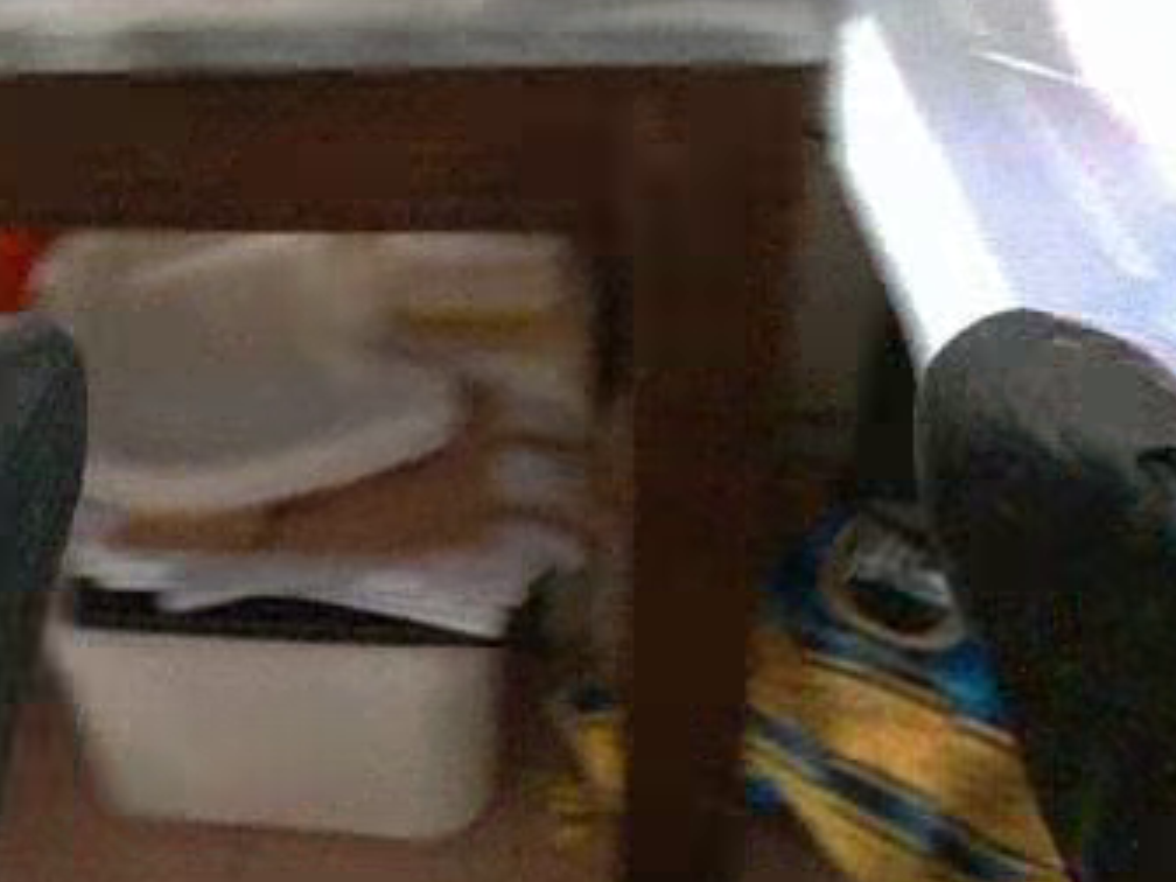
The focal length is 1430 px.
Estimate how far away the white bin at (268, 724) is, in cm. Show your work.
Real size ≈ 29.4 cm
Opposite edges: (73, 703), (494, 750)
Size in pixels = √((494 - 73)² + (750 - 703)²) = 424 px
Depth = focal length × real size / size in pixels = 1430 × 29.4 / 424 = 99.2 cm
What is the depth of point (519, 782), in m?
1.076
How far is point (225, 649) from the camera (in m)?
0.928
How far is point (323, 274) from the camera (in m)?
1.157
